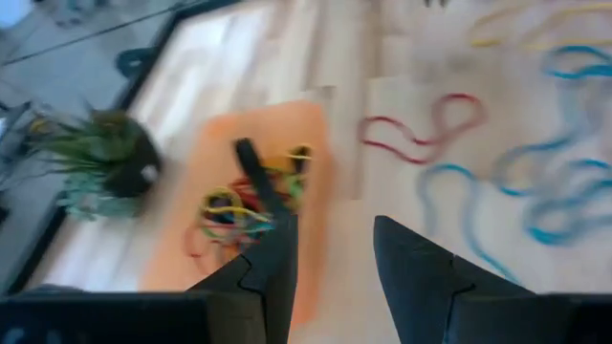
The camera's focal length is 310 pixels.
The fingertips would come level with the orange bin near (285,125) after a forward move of 203 mm.
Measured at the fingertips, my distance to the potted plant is 300 mm.
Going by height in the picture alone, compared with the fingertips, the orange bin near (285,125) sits higher.
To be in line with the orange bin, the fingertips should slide 33 mm left.
